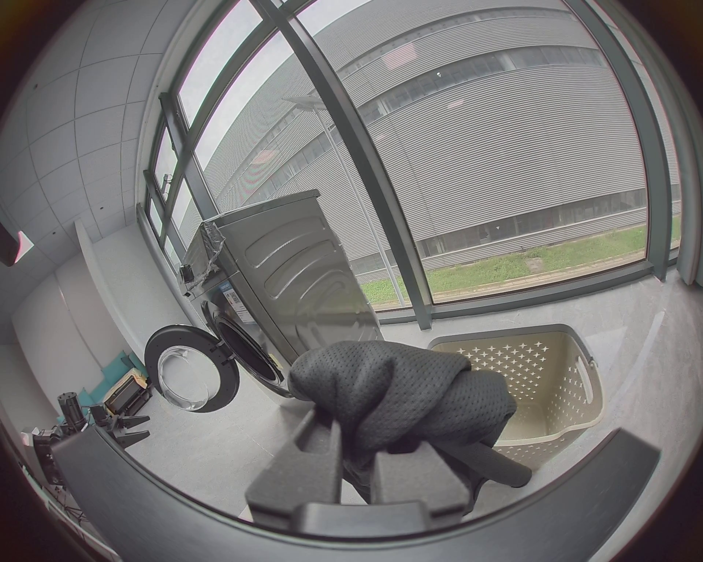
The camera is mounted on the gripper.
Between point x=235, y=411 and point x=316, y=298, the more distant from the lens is point x=235, y=411.
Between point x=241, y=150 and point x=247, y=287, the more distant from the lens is point x=241, y=150.
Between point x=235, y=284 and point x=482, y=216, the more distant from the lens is point x=482, y=216.
